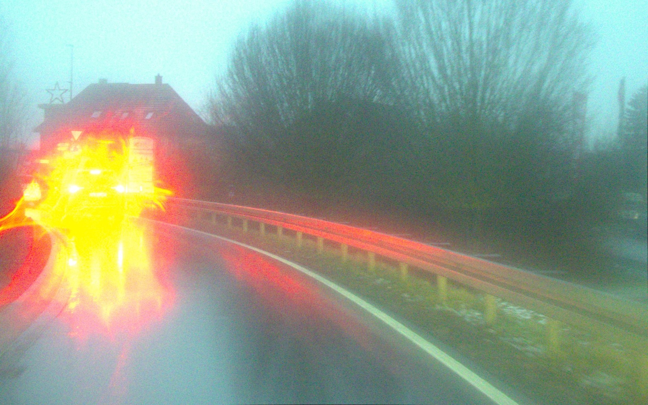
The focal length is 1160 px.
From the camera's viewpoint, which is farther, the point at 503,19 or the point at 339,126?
the point at 339,126

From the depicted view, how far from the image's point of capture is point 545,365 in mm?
9615

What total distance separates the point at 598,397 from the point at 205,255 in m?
34.7

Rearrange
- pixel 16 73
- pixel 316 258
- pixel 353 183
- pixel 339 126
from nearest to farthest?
pixel 16 73, pixel 316 258, pixel 339 126, pixel 353 183

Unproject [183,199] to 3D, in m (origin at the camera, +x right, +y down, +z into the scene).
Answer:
(-5.13, 0.04, 42.70)

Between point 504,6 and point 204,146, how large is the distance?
2224 centimetres

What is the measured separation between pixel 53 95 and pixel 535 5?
42528mm

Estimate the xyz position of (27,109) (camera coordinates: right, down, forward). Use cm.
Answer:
(-361, -108, 1422)

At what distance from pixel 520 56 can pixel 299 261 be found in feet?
19.9

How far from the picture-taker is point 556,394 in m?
8.28

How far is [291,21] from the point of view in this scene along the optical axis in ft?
113

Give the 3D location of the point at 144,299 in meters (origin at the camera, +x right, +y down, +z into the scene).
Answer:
(-7.21, 4.12, 47.16)

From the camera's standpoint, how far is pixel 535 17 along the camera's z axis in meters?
22.3

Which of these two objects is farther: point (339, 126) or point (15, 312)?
point (339, 126)

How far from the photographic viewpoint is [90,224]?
115 feet

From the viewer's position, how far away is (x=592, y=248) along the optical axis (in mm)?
36741

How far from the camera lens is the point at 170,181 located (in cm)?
4566

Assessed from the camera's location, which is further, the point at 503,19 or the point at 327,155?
the point at 327,155

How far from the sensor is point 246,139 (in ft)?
114

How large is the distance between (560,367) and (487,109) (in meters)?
12.7

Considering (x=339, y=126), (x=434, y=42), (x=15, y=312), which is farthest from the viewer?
(x=339, y=126)

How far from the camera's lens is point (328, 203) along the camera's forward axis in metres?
35.5

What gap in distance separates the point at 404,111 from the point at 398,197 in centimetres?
1712
